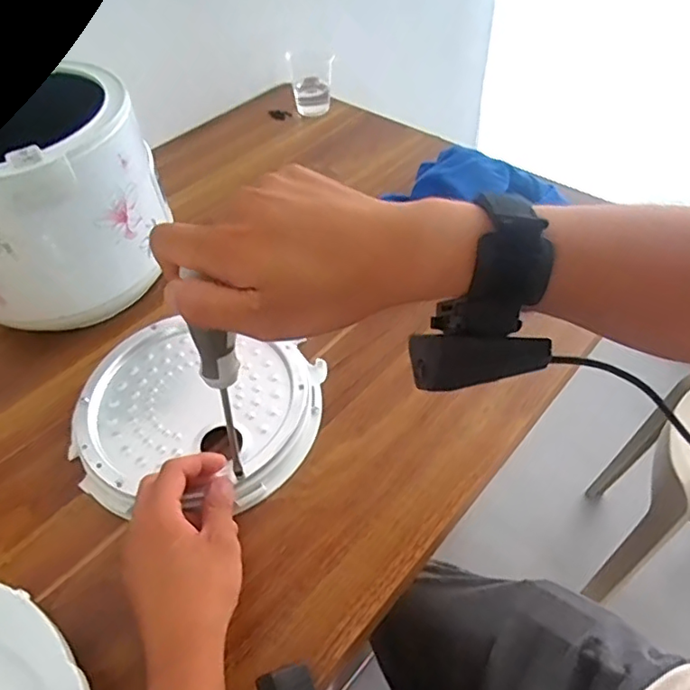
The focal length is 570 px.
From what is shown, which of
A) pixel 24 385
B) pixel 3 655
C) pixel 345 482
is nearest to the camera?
pixel 3 655

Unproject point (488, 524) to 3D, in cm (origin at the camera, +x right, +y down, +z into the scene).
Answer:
(30.9, 38.7, 122.1)

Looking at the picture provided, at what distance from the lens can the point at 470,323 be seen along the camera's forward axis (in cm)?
28.3

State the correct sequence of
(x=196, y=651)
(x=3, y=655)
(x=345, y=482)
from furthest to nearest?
(x=345, y=482)
(x=3, y=655)
(x=196, y=651)

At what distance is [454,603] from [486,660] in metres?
0.07

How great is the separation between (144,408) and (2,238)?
0.17m

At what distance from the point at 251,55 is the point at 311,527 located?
0.82 m

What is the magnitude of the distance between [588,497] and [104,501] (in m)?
1.05

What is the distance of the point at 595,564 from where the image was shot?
1.18m

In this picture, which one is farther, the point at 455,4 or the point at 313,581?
the point at 455,4

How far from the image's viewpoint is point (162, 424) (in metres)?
0.46

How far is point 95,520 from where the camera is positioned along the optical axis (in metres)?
0.42

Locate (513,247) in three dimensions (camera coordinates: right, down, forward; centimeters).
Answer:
(7.5, -4.3, 25.1)

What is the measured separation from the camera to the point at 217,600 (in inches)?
12.88

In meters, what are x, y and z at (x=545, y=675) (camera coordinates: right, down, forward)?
(0.174, 0.286, 0.489)

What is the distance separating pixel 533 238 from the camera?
0.25m

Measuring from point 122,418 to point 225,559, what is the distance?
0.17 meters

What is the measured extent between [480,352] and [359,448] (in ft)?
0.61

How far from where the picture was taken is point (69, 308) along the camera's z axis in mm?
502

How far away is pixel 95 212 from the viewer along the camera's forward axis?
1.541 ft

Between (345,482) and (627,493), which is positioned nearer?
(345,482)

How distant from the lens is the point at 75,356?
53.4 centimetres

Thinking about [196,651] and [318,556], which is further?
[318,556]
